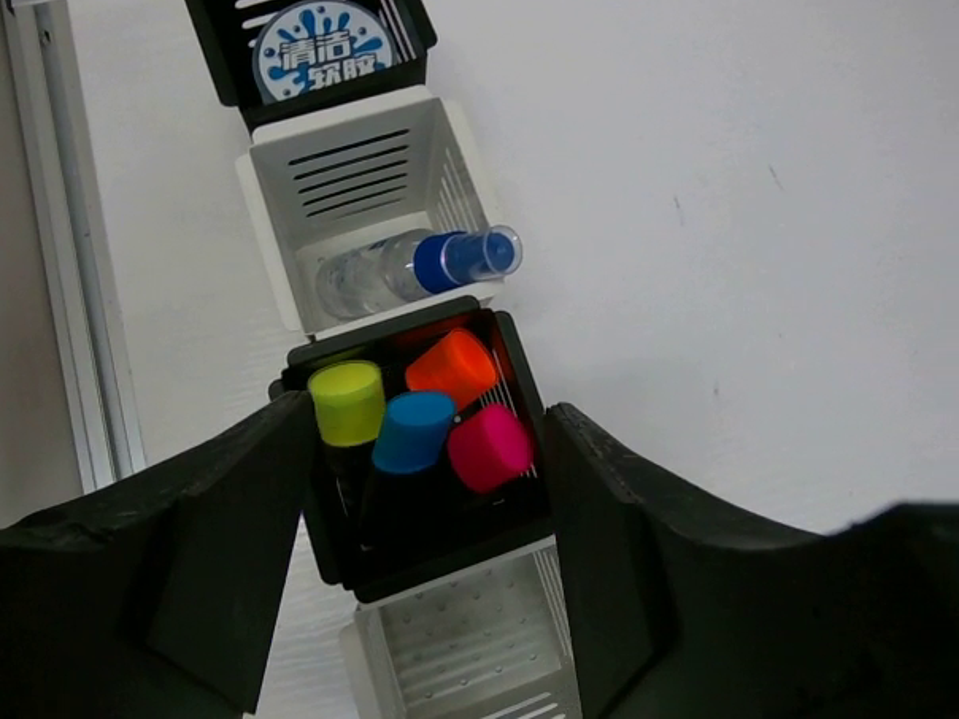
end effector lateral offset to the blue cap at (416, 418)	left by 6 millimetres
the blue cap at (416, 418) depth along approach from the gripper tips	35 millimetres
